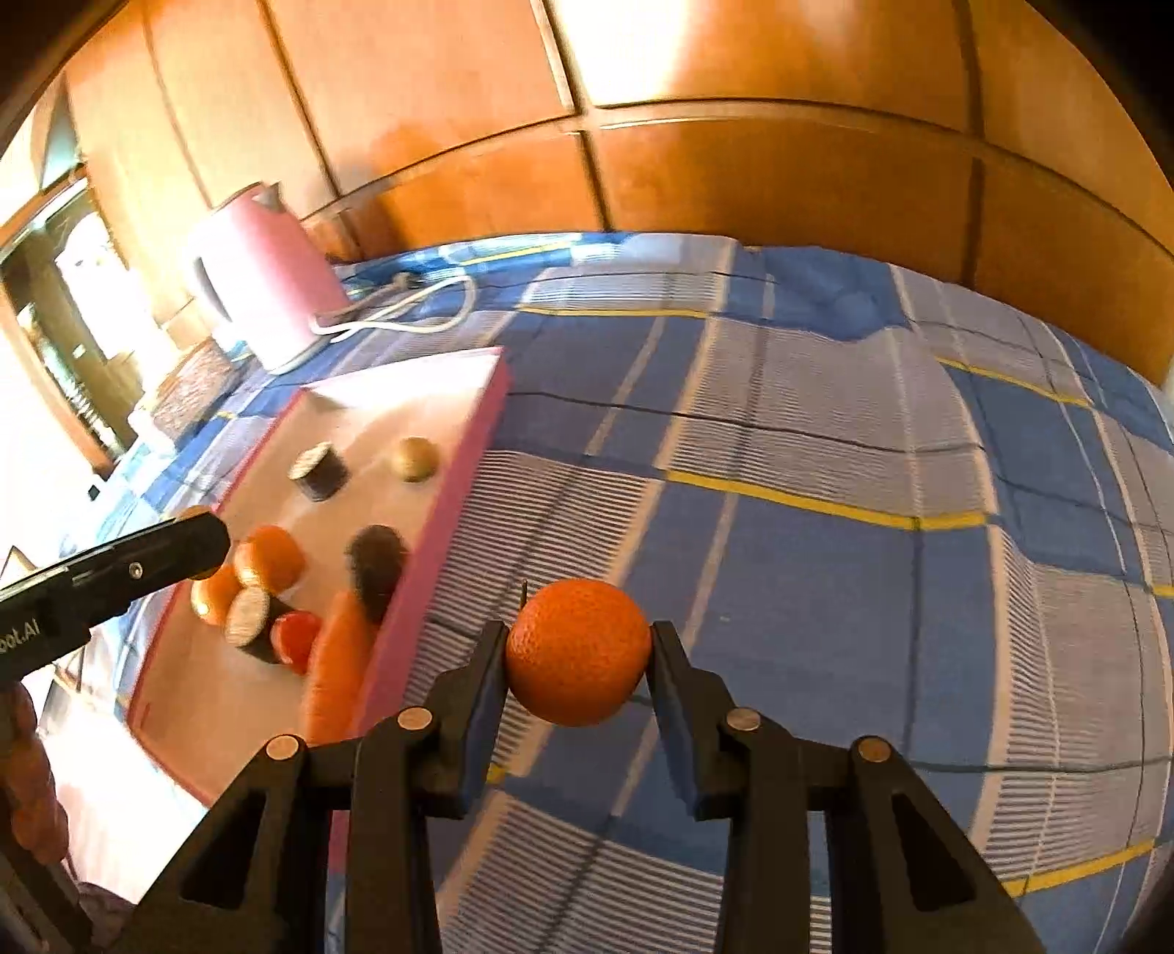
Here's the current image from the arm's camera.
the blue checked cloth seen at column 894, row 505/the orange fruit seen at column 580, row 641 closer to camera: the orange fruit
the carrot seen at column 340, row 654 depth: 0.16 m
the carrot seen at column 340, row 654 / the orange fruit seen at column 580, row 641 distance: 0.11 m
object width the orange fruit seen at column 580, row 641: 0.03 m
